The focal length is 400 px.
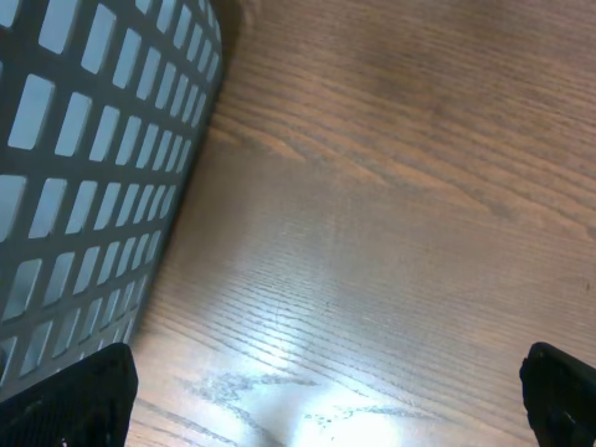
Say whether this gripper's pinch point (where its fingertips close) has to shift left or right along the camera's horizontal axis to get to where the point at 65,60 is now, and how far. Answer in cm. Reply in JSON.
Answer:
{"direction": "left", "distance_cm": 9.3}

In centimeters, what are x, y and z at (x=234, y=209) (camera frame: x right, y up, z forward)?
(-5.6, 1.2, 36.0)

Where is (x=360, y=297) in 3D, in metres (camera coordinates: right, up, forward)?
(0.055, -0.064, 0.347)

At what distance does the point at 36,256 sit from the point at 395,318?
264 millimetres

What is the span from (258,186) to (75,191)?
180 mm

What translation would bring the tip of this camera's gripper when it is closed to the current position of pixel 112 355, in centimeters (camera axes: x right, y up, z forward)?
(-4.7, 0.4, -0.2)

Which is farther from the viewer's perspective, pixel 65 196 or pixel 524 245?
pixel 524 245

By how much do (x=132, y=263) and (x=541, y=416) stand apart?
0.872 feet

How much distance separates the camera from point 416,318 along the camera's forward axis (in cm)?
34.0

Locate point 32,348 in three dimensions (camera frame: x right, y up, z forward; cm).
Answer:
(-12.7, -6.0, 20.0)

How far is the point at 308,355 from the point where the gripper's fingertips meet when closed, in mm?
273

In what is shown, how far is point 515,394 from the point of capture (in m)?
0.330

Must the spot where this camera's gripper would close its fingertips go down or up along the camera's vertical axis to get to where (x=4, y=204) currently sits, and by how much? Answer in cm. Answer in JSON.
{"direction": "up", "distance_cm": 4.1}

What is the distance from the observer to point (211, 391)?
36.9 cm

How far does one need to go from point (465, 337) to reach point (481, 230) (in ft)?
0.303

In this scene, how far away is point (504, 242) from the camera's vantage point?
12.89 inches

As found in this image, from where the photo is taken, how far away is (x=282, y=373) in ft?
1.178

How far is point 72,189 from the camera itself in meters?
0.188

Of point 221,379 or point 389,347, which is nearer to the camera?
point 389,347

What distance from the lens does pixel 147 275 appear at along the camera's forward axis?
0.333m

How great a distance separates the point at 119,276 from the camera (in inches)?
10.80

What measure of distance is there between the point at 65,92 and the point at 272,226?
0.693ft

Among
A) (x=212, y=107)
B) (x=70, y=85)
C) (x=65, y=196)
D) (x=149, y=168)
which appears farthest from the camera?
(x=212, y=107)

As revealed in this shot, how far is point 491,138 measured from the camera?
0.326m

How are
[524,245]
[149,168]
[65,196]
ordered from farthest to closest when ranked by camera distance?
[524,245], [149,168], [65,196]

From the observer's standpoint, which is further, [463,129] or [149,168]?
[463,129]

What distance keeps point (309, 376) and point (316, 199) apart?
0.157 metres
